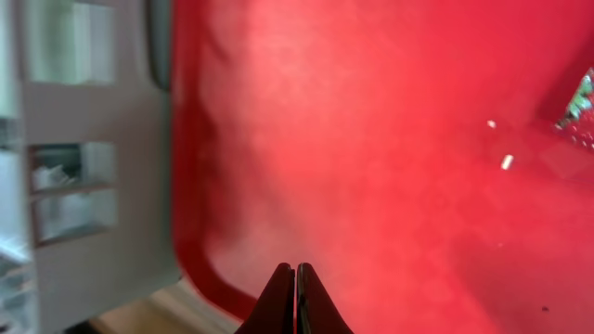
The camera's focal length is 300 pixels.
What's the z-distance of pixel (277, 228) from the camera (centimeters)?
It's 19.4cm away.

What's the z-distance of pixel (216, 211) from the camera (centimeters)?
It's 22.3cm away.

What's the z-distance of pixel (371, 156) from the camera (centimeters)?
It's 15.5cm away.

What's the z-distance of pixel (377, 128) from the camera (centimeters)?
It's 15.2cm away.

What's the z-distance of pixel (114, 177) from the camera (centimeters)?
It's 20.3cm away.

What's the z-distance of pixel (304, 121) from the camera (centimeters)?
It's 17.5cm away.

